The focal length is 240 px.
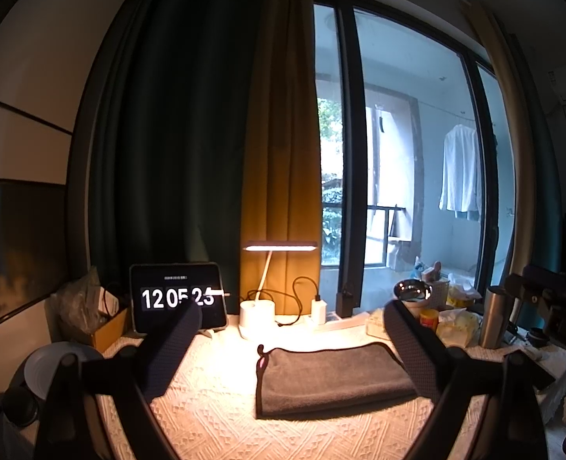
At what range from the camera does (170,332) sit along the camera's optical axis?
0.080 m

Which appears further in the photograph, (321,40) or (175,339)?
(321,40)

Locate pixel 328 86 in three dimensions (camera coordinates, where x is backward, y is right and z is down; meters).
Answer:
(-0.783, 0.167, -0.546)

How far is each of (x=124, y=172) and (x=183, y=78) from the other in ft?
1.015

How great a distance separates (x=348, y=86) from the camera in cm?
74.6

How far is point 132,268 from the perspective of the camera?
0.522 meters

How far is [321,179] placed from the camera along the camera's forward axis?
60.8 centimetres

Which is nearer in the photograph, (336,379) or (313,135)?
(336,379)

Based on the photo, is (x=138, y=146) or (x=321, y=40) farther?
(x=321, y=40)

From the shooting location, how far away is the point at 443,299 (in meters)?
0.620

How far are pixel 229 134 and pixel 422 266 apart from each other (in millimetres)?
717

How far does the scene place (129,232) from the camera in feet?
1.907

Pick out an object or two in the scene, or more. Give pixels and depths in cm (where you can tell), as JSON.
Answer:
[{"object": "cream patterned tablecloth", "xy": [220, 437]}, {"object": "grey towel", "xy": [330, 378], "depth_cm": 38.9}]

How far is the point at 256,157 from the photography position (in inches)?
23.68

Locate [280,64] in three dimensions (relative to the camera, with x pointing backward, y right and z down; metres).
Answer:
(-0.563, -0.010, -0.471)

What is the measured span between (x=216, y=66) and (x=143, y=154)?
0.321 m

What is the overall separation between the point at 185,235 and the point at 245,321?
10.87 inches

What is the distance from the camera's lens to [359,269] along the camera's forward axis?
31.59 inches
